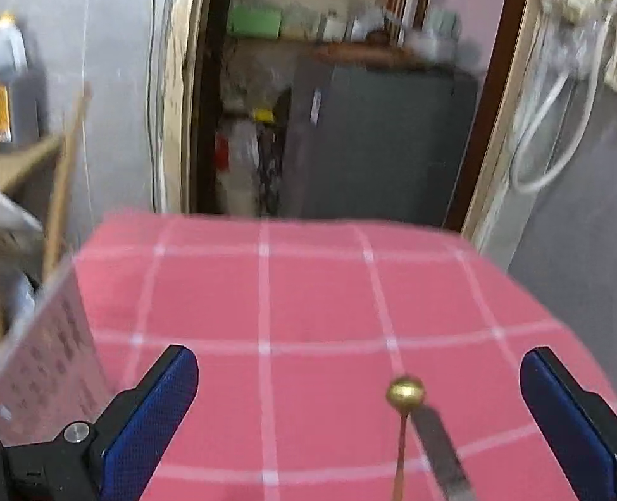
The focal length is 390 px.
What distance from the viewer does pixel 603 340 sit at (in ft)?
2.009

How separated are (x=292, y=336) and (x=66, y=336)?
0.189 m

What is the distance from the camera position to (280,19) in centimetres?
154.6

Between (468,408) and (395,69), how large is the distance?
101.1 cm

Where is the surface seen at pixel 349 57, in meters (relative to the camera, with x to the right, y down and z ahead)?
(0.108, -0.574, 1.056)

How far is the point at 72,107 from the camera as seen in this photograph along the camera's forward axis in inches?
24.02

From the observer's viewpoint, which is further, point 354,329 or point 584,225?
point 584,225

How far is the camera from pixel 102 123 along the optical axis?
0.641 m

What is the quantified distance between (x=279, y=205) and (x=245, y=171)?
0.715ft

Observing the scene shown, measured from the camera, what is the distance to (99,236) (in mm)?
395

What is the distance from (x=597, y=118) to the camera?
0.618 meters

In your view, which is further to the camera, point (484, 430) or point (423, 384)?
point (423, 384)

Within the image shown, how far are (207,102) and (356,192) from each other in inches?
27.60

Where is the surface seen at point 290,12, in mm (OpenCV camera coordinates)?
(-124, -1165, 1665)

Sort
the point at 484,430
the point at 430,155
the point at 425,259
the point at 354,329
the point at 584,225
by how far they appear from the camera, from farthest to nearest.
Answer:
the point at 430,155 → the point at 584,225 → the point at 425,259 → the point at 354,329 → the point at 484,430

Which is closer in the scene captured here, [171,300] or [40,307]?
[40,307]

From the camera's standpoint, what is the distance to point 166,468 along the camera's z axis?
0.670 ft

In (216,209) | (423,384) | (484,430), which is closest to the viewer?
(484,430)

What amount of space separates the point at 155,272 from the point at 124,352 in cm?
9.0

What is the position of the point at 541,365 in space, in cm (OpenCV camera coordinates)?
(6.2, 3.2, 8.9)

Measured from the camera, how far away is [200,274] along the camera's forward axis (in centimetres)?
34.8

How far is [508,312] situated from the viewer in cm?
34.2

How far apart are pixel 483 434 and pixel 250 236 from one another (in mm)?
283
